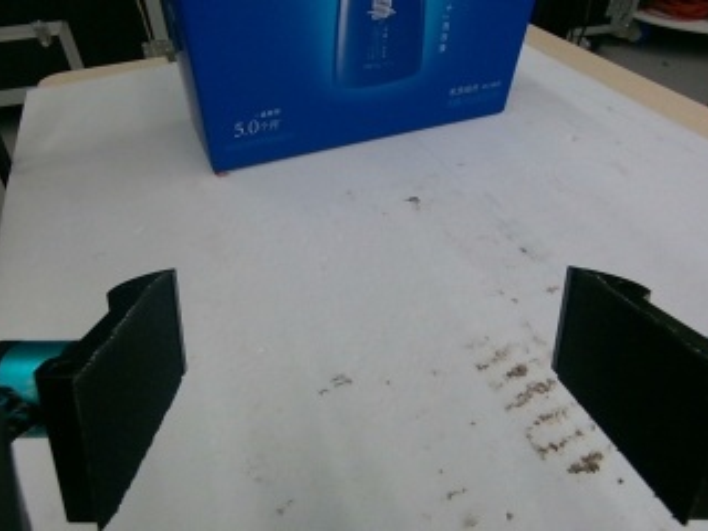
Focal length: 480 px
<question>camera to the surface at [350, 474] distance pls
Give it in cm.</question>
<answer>Roughly 19 centimeters.</answer>
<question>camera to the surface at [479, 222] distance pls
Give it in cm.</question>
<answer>Roughly 31 centimeters.</answer>
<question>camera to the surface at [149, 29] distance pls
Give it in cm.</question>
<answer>Roughly 164 centimeters.</answer>
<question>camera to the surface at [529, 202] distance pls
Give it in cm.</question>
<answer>Roughly 32 centimeters.</answer>
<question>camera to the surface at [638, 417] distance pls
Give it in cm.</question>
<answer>Roughly 8 centimeters.</answer>
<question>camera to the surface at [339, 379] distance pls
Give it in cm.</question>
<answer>Roughly 22 centimeters.</answer>
